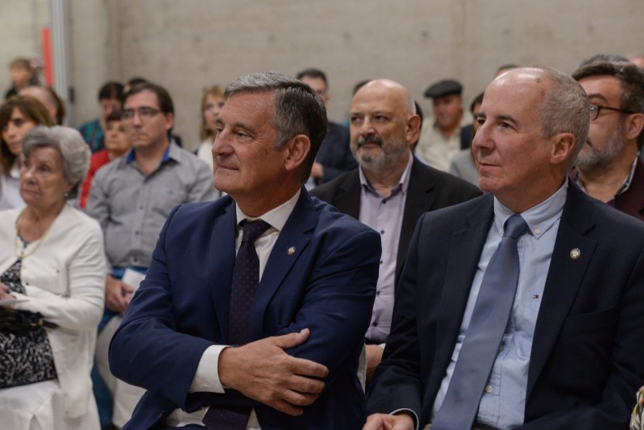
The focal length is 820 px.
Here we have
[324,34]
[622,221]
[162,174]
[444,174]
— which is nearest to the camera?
[622,221]

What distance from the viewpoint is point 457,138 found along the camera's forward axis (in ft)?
22.0

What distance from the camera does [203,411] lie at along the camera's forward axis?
2019mm

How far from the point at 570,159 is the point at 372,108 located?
4.86 feet

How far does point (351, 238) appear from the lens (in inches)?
81.2

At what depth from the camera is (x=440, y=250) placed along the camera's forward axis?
2.12 m

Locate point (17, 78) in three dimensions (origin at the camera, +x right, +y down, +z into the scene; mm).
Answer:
(-2539, -1140, 6827)

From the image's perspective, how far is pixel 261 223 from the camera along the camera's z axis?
2.12 meters

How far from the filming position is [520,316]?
1.98 m

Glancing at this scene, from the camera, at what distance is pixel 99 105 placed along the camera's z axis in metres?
8.04

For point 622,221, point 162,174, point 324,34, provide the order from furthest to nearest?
point 324,34
point 162,174
point 622,221

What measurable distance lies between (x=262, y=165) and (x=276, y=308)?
362 millimetres

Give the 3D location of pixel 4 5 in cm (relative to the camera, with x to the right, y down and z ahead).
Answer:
(-273, -180, 703)

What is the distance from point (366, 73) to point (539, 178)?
5794mm

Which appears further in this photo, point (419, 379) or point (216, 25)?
point (216, 25)

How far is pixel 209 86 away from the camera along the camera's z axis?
7.96 meters

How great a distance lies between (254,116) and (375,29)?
18.9ft

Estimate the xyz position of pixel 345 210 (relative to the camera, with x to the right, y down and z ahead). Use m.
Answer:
(0.09, -0.02, 3.24)

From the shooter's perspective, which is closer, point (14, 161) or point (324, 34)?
point (14, 161)

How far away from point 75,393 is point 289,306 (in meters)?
1.55

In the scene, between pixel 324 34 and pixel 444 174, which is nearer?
pixel 444 174

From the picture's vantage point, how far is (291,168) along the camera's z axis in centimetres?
213

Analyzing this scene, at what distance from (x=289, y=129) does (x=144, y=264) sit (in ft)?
7.66
